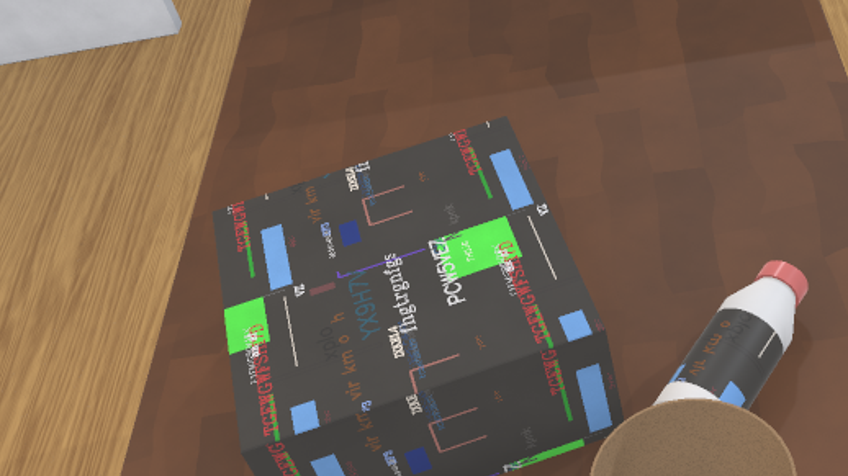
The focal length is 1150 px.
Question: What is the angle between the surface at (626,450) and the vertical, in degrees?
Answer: 4°.

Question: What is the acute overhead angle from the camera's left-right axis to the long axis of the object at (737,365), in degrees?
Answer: 52°.

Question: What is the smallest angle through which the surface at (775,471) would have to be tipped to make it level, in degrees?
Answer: 85°.

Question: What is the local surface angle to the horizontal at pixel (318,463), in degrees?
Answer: 90°.

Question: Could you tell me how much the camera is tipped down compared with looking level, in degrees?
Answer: 42°.

